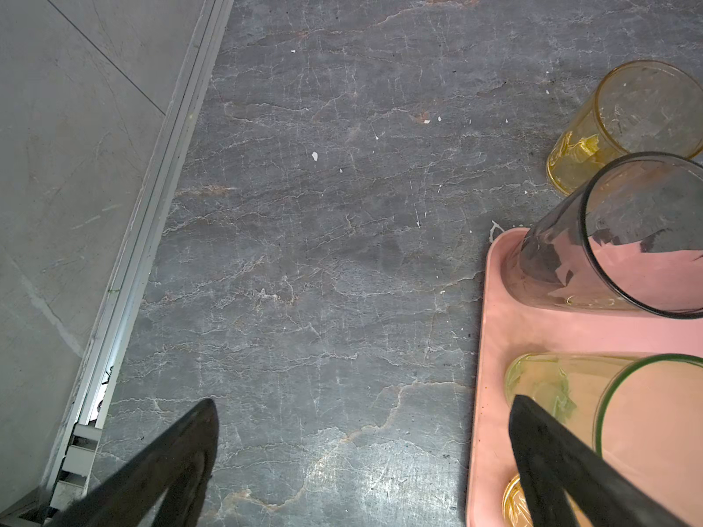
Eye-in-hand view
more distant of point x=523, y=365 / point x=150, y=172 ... Point x=150, y=172
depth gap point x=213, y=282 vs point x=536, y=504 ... 23 cm
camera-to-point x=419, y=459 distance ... 26 cm
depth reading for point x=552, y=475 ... 7 cm
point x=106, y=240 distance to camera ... 36 cm
